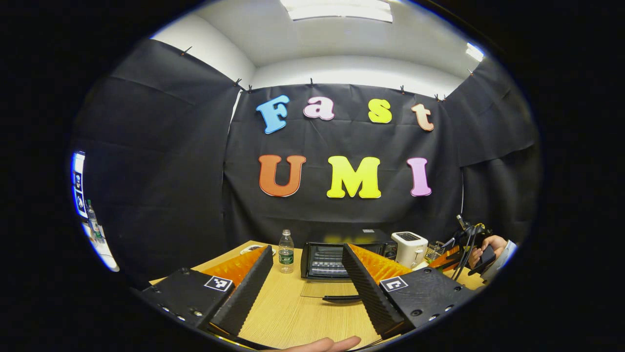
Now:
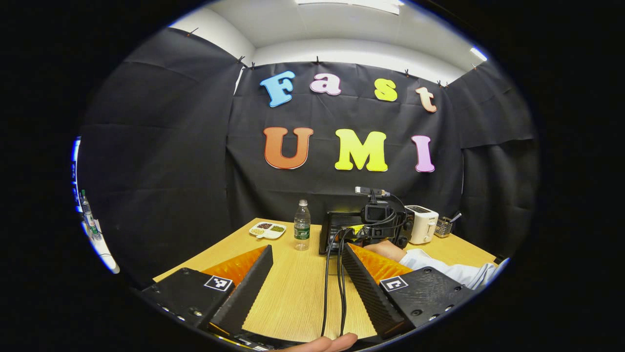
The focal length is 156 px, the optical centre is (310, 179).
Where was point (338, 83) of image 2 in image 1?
[331, 107]
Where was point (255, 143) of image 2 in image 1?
[250, 170]
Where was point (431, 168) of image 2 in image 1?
[428, 191]
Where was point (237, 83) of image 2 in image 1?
[235, 108]
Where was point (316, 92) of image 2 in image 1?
[310, 118]
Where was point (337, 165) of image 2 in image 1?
[329, 193]
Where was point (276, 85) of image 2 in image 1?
[271, 111]
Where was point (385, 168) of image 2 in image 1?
[378, 195]
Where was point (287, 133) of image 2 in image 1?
[280, 161]
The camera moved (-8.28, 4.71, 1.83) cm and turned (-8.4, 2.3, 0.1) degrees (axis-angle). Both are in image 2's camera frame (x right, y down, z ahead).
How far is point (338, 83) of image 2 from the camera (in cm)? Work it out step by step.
Match in image 1: (331, 107)
Lens distortion: too large to triangulate
Estimated depth ~ 89.5 cm
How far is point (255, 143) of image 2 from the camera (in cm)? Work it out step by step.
Match in image 1: (250, 170)
Lens distortion: too large to triangulate
Estimated depth ~ 90.6 cm
